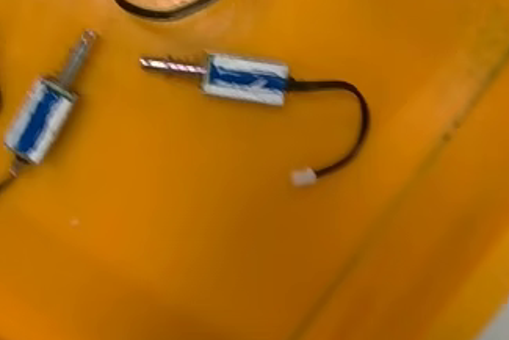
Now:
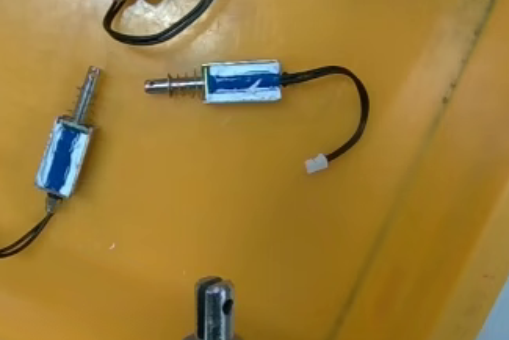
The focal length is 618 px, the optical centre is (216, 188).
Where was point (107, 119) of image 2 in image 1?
[94, 88]
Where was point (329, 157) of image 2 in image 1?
[318, 173]
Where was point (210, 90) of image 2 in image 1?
[210, 80]
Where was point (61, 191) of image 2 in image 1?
[31, 156]
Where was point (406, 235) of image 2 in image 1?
[379, 268]
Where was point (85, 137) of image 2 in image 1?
[67, 103]
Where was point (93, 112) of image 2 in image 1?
[80, 78]
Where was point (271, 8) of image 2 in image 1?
[289, 7]
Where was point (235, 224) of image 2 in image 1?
[207, 223]
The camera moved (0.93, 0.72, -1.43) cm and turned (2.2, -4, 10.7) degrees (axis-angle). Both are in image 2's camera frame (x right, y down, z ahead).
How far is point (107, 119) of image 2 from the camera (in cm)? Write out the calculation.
In image 1: (94, 88)
Lens distortion: small
Without the rotation = (94, 88) rotated by (-2.2, 4, -10.7) degrees = (125, 133)
Disparity in x = 125 - 107 = 18 px
Pixels from centre = 125 - 216 = -91 px
Depth = (focal length * move right - pixels from centre * move ahead) / disparity = (618 * 0.93 - (-91) * (-1.43)) / 18 = (574.74 - 130.13) / 18 = 444.61 / 18 = 24.7 cm
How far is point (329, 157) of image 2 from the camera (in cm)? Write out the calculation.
In image 1: (318, 173)
Lens distortion: small
Without the rotation = (318, 173) rotated by (-2.2, 4, -10.7) degrees = (360, 174)
Disparity in x = 360 - 329 = 31 px
Pixels from centre = 360 - 216 = 144 px
Depth = (focal length * move right - pixels from centre * move ahead) / disparity = (618 * 0.93 - 144 * (-1.43)) / 31 = (574.74 - (-205.92)) / 31 = 780.66 / 31 = 25.2 cm
